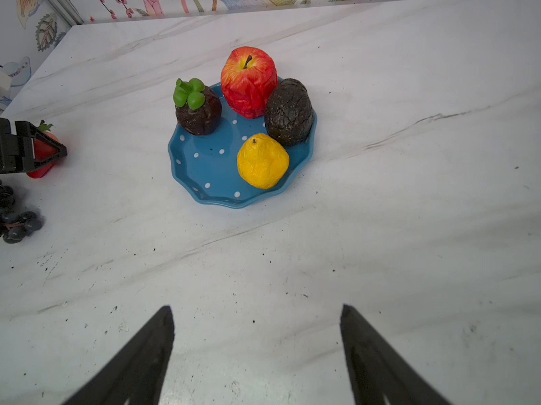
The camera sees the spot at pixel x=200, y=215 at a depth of twenty-eight centimetres.
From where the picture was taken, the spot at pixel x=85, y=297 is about twenty-seven centimetres away.
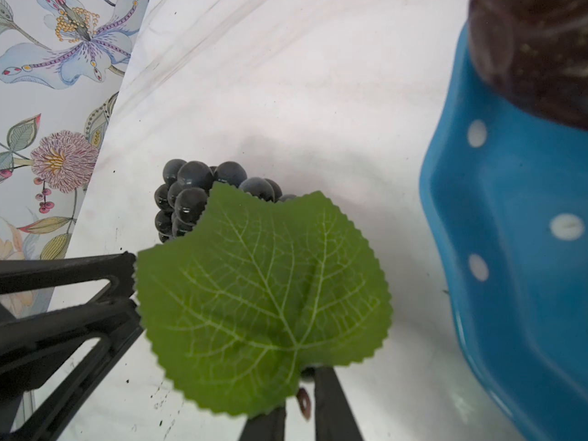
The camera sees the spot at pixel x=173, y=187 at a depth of sixteen centimetres.
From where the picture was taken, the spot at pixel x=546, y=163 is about nine centimetres away.
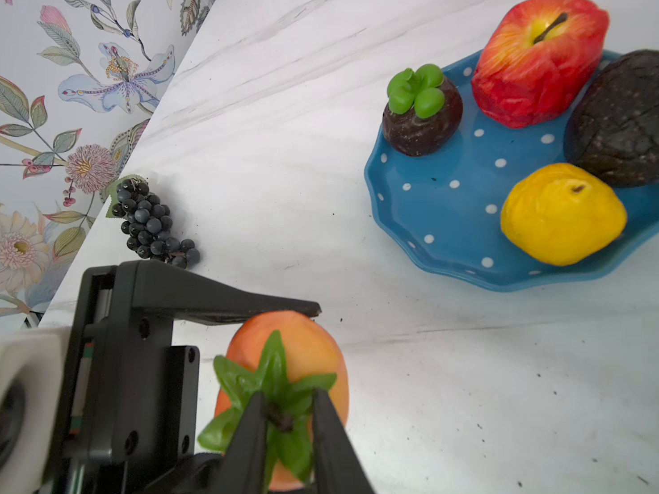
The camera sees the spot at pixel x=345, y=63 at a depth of thirty-eight centimetres.
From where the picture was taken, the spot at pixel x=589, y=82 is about twenty-three centimetres away.
